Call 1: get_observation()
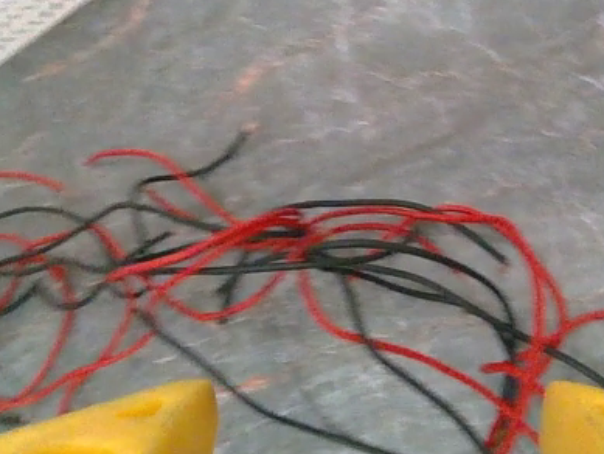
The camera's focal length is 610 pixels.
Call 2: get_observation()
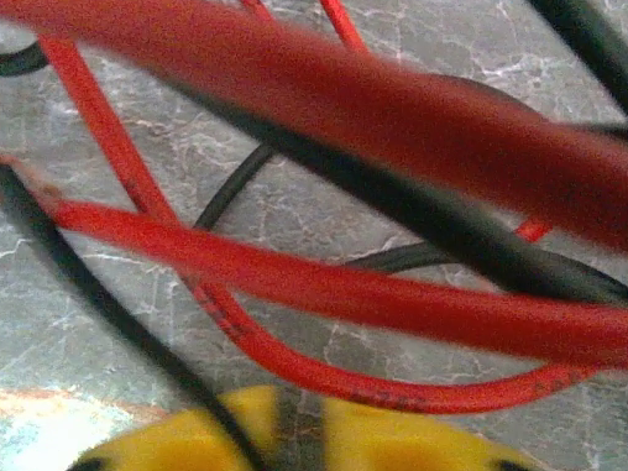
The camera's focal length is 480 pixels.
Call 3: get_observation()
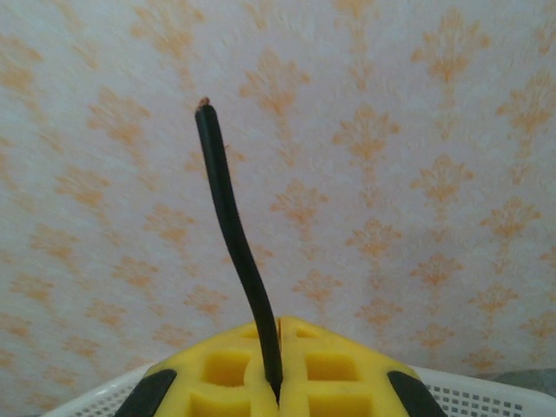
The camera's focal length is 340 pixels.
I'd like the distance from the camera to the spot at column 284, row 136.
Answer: 31.0 cm
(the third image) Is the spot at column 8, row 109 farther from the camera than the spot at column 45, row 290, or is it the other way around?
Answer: The spot at column 45, row 290
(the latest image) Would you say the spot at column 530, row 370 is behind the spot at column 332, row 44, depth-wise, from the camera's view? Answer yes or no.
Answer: Yes
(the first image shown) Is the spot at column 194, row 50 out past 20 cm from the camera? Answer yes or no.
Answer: Yes
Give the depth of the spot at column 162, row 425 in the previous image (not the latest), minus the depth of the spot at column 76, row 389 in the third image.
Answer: -48.4 cm
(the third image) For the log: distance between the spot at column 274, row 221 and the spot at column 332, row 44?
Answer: 17.9 cm
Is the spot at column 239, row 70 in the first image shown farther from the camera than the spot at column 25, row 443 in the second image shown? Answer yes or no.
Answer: Yes
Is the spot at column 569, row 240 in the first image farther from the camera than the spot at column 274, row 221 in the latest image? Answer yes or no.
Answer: No
